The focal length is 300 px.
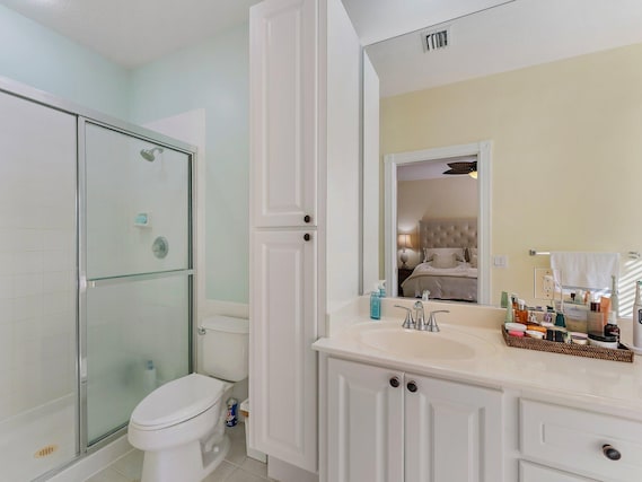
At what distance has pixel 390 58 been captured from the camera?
1554 mm

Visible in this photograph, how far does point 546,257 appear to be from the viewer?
49.5 inches

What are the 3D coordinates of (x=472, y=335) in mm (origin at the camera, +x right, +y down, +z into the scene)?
(615, 388, 1257)

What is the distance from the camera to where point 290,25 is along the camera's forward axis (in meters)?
1.23

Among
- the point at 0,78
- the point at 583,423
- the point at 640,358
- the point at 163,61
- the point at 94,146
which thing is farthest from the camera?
the point at 163,61

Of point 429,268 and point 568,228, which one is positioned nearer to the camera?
point 568,228

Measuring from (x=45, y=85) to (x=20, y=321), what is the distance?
5.03ft

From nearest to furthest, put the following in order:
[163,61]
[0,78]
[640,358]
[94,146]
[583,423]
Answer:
[583,423], [640,358], [0,78], [94,146], [163,61]

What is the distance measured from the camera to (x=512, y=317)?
1271mm

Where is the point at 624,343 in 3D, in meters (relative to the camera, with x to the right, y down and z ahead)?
(1.10, 0.37, 1.15)

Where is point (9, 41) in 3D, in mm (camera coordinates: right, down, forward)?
(-1875, -1202, 1699)

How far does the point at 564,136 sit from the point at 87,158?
226 cm

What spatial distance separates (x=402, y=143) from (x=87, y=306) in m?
1.88

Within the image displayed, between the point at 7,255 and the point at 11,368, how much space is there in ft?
2.30

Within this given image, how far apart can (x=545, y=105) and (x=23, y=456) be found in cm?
303

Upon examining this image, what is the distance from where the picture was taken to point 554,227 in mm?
1241

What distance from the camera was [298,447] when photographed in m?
1.23

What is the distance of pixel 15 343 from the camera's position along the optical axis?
69.7 inches

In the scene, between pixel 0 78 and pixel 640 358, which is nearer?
pixel 640 358

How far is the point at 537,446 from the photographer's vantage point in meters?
0.88

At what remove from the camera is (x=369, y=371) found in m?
1.06

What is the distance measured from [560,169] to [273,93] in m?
1.20

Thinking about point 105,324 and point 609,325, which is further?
point 105,324
